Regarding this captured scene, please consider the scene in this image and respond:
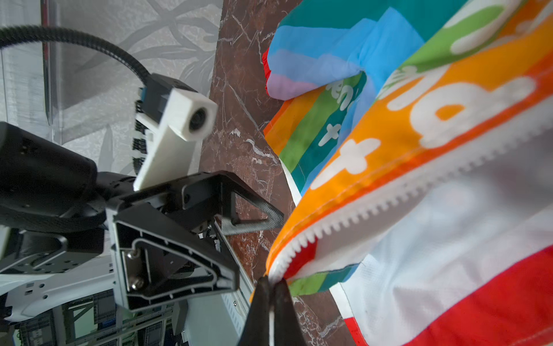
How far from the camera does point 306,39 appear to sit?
23.7cm

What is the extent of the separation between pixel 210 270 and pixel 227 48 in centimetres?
51.8

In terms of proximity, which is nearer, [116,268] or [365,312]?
[116,268]

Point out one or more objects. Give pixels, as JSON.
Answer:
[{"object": "white zip teeth", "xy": [373, 206]}]

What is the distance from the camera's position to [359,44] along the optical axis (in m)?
0.17

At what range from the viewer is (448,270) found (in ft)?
0.51

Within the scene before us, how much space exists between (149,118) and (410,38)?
19.6 cm

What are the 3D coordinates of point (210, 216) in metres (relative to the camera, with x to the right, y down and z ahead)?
(-0.063, 0.043, 0.212)

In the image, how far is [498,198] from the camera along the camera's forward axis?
13.4cm

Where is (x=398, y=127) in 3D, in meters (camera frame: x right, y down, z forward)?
(0.051, -0.018, 0.077)

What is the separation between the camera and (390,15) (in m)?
0.15

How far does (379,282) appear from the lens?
19.5 cm

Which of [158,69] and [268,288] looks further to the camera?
[158,69]

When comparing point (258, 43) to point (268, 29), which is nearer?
point (268, 29)

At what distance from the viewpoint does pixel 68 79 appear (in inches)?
18.31

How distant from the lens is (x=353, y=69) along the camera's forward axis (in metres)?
0.18

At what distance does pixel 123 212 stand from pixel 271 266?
0.10 meters

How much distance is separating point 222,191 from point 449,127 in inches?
7.39
